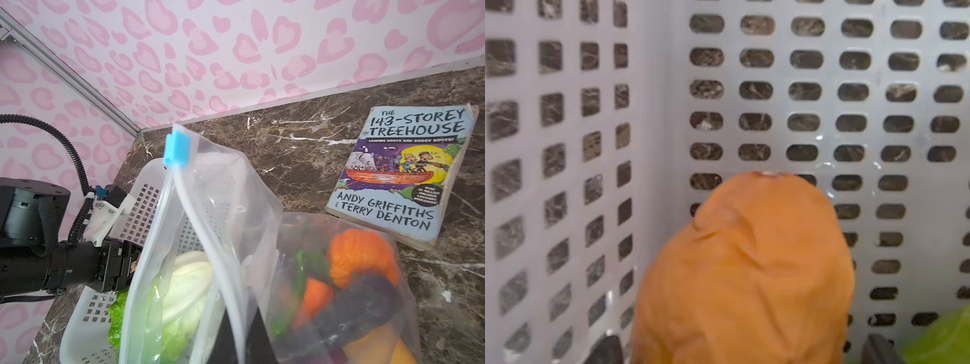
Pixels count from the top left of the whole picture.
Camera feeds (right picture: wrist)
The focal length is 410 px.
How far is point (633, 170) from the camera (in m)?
0.125
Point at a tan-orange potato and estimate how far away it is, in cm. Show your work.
Pixel: (741, 296)
Endpoints: (632, 325), (845, 344)
Span in pixels = sqrt((845 - 632)**2 + (344 - 325)**2) = 214 px
Real span ~ 4.7 cm
Distance from the camera = focal length * real span / span in pixels = 410 * 4.7 / 214 = 9.0 cm
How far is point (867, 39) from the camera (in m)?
0.130
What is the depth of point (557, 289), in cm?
9.5
